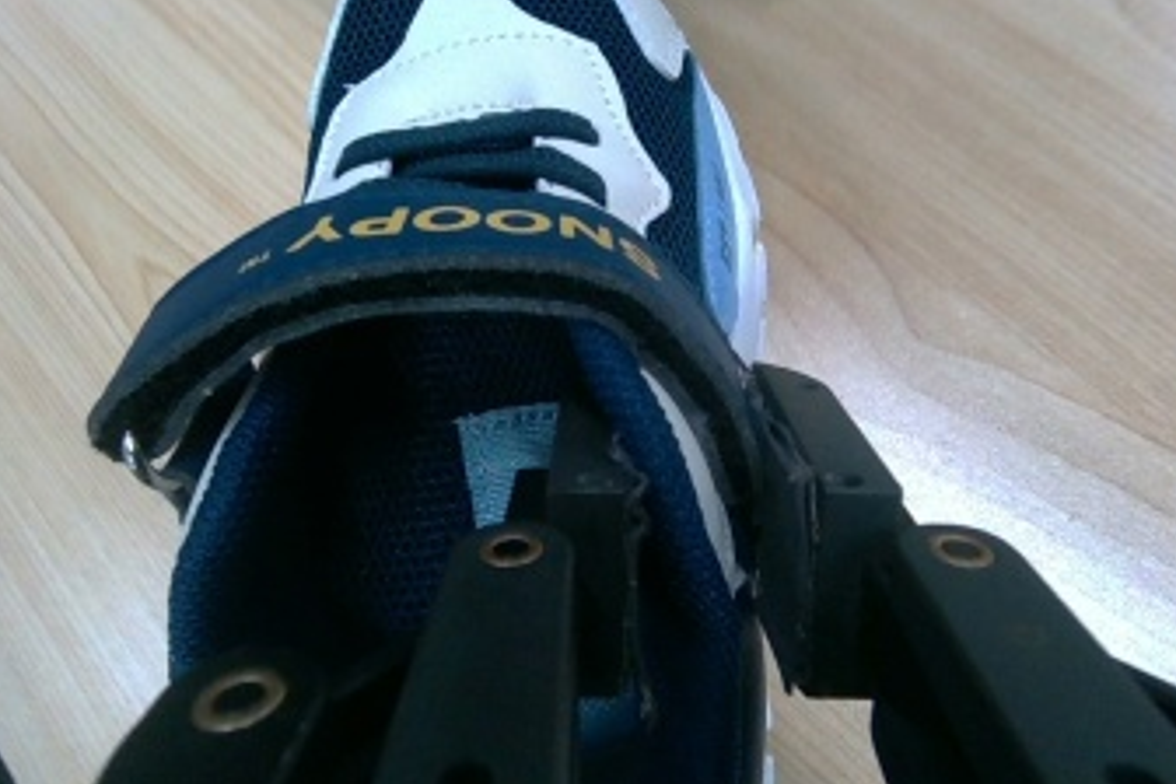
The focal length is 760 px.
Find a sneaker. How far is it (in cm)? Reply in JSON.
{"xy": [509, 267], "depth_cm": 7.8}
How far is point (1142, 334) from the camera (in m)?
0.174
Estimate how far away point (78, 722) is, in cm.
18.1
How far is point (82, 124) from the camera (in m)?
0.238
